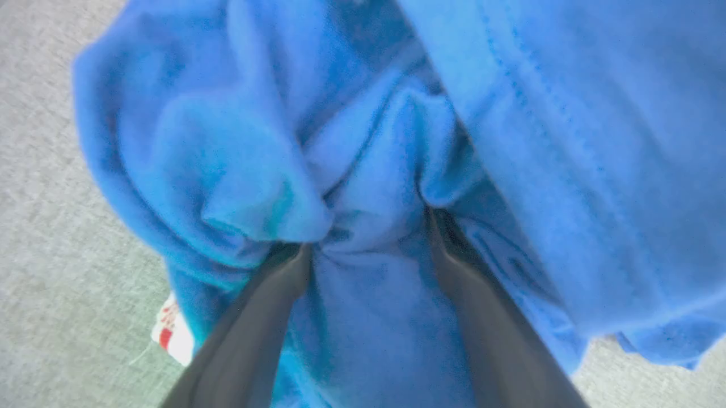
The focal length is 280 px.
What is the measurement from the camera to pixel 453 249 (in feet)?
0.283

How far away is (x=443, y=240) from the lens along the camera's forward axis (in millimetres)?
89

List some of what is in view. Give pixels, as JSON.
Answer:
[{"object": "striped cuff", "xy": [170, 335]}]

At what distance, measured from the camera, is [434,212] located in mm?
96

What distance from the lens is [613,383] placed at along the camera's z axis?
107 mm

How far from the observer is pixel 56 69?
0.088 meters

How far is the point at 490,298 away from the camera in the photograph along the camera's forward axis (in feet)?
0.227

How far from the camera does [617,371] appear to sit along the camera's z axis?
107 millimetres

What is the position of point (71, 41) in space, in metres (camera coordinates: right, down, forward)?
(-0.101, -0.052, 0.089)

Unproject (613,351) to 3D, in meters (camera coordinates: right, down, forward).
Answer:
(0.102, 0.065, 0.106)

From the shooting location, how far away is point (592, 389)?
10.5 centimetres
